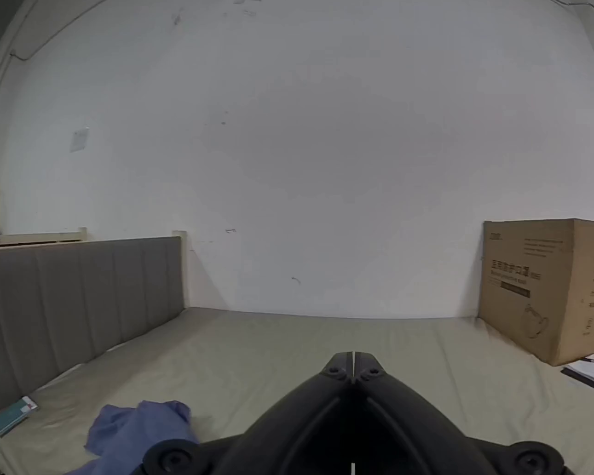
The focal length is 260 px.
Looking through the camera, the spot at (x=261, y=384) is about 620 mm away.
Between the spot at (x=206, y=369) and the spot at (x=352, y=265), the one that comes first in depth is the spot at (x=206, y=369).
The actual distance between the spot at (x=206, y=369) and the spot at (x=372, y=31) is close to 1696 mm.
The camera sees the spot at (x=266, y=116) at a depth of 1214 mm.
The image puts the spot at (x=479, y=66) at a depth of 1014 mm.
The range from the camera to the spot at (x=175, y=350) is 784 mm.
The straight-line distance between the spot at (x=261, y=384) and the spot at (x=352, y=265) is 705 mm.
The depth of the spot at (x=372, y=31) is 1113 mm.
